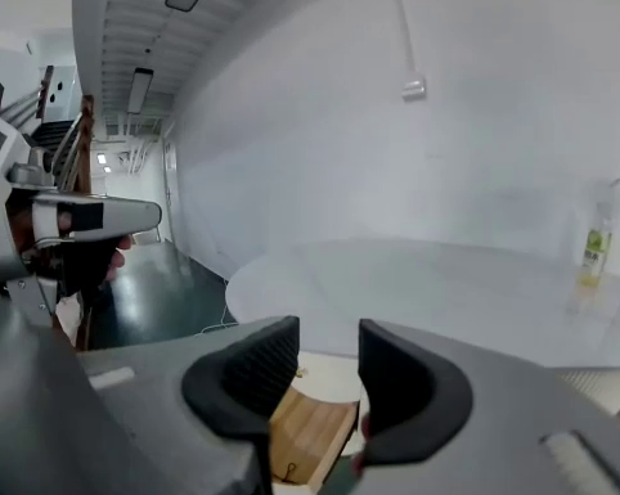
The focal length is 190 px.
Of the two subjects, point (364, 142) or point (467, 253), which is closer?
point (467, 253)

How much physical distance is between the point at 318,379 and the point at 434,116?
86.5 centimetres

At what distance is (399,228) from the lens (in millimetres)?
717

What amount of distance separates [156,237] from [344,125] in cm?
506.0

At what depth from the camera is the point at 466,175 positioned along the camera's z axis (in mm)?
506

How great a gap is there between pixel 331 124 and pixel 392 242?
1.957 ft

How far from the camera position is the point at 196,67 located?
1.573 meters

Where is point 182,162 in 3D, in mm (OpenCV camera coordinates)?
(-1724, -1075, 2218)

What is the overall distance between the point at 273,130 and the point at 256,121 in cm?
19.4

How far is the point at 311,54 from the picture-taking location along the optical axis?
718 millimetres

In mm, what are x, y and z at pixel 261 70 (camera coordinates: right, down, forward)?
(-344, -1132, 955)

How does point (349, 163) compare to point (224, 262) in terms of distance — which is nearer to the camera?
point (349, 163)

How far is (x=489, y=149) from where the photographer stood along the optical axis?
0.429m

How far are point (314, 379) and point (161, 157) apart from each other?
4429 mm

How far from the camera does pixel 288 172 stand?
3.350ft

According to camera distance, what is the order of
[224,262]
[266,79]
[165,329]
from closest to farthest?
1. [266,79]
2. [165,329]
3. [224,262]

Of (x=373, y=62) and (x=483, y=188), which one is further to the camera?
(x=373, y=62)

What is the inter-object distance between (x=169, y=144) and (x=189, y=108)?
3.860 ft

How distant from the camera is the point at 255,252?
1.443 metres

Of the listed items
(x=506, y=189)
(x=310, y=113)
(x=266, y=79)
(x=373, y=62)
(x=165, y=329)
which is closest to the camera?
(x=506, y=189)

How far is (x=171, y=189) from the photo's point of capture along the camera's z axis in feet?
9.224

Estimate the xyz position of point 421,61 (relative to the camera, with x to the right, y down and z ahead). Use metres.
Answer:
(0.399, -0.683, 0.455)

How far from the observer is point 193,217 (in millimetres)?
2248
